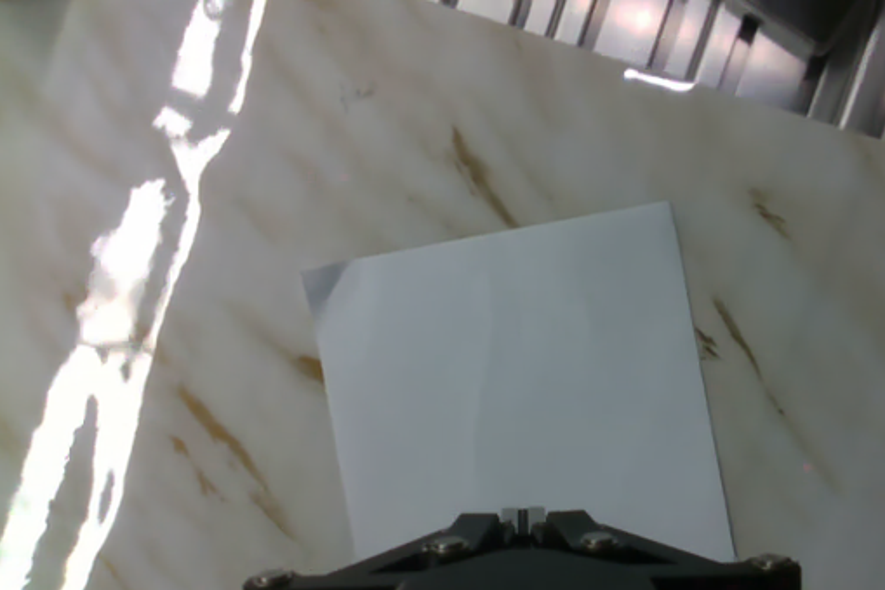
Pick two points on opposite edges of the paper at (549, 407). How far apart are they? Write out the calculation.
Physical size: about 20.8 cm
Edge pixels: (337, 446), (701, 380)
Apparent size = sqrt((701 - 337)^2 + (446 - 380)^2) = 370 px
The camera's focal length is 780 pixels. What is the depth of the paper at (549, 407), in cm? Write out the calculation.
Depth = focal length * physical size / apparent size = 780 * 20.8 / 370 = 43.8 cm
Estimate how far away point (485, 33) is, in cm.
43.2
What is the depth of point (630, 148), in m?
0.425
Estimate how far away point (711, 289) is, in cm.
42.3
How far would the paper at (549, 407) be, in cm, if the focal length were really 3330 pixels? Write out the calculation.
Depth = focal length * physical size / apparent size = 3330 * 20.8 / 370 = 187.2 cm
